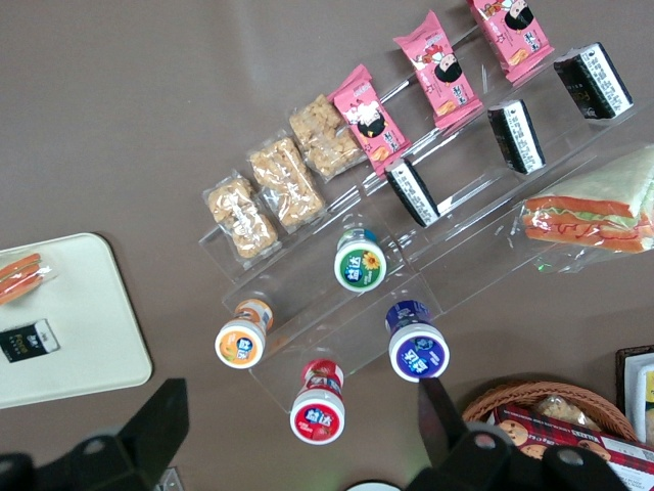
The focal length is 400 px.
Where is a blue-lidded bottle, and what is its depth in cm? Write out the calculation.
Pixel: (416, 347)
Endpoints: (388, 347), (439, 333)
Apparent size = √((439 − 388)² + (347 − 333)²) = 53 px
Actual size ≈ 4.9 cm
Depth = focal length × actual size ÷ apparent size = 400 × 4.9 ÷ 53 = 37.0 cm
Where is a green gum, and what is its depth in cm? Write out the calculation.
Pixel: (360, 262)
Endpoints: (334, 260), (385, 260)
Apparent size = 385 − 334 = 51 px
Actual size ≈ 5.4 cm
Depth = focal length × actual size ÷ apparent size = 400 × 5.4 ÷ 51 = 42.4 cm
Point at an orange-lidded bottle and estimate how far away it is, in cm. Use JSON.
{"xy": [241, 341], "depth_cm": 44.2}
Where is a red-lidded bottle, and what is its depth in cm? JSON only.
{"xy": [318, 412], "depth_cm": 38.8}
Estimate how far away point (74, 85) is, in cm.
55.0
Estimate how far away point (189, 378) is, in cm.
65.6
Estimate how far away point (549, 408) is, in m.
0.584
